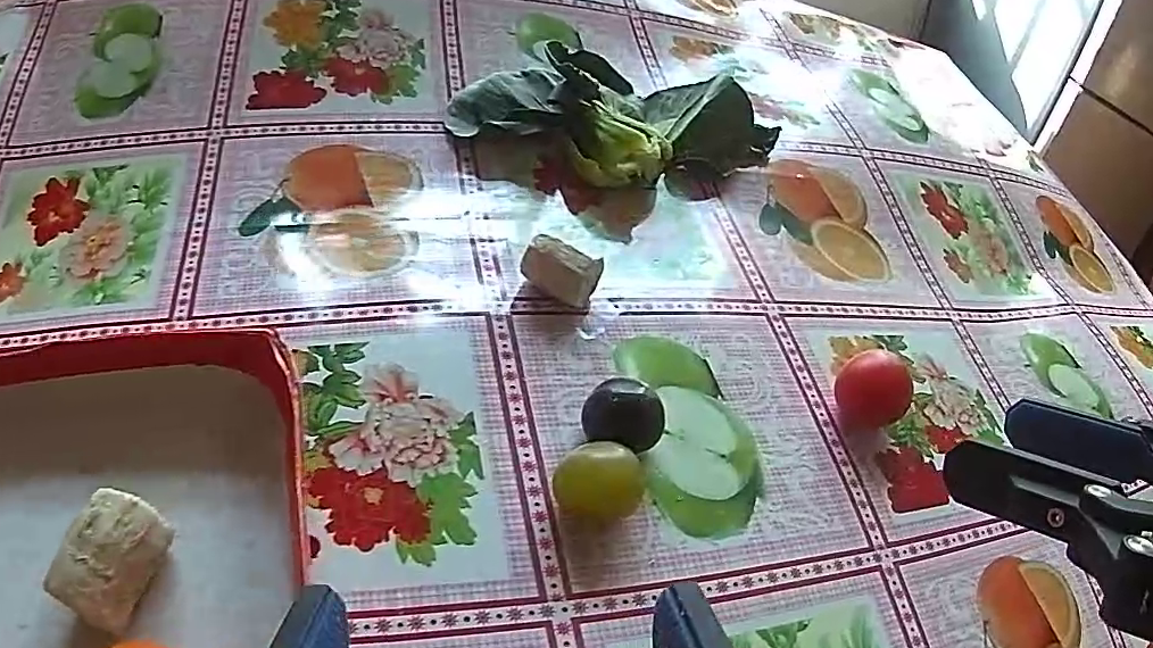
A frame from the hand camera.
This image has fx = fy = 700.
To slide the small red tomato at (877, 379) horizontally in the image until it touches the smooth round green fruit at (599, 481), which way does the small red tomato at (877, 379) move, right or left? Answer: left
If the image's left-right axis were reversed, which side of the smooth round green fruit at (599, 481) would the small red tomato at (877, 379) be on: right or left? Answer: left
